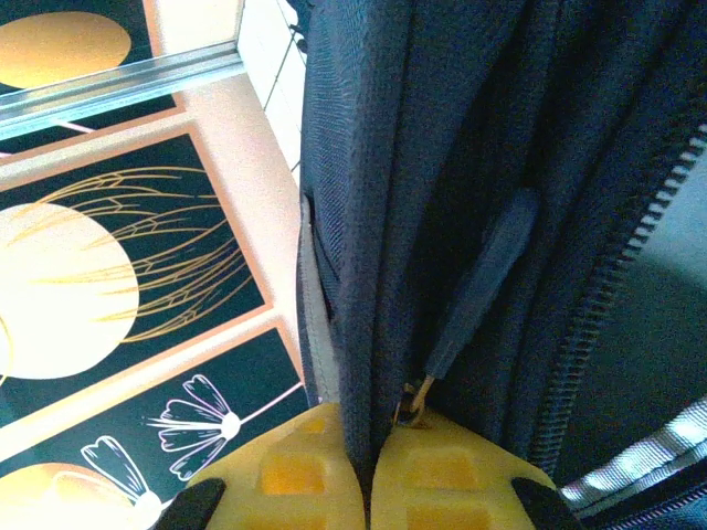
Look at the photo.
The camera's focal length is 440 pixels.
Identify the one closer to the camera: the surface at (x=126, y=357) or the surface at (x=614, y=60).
the surface at (x=614, y=60)
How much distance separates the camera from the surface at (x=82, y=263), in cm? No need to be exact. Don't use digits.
sixty-five centimetres
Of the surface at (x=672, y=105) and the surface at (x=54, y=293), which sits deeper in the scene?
the surface at (x=54, y=293)
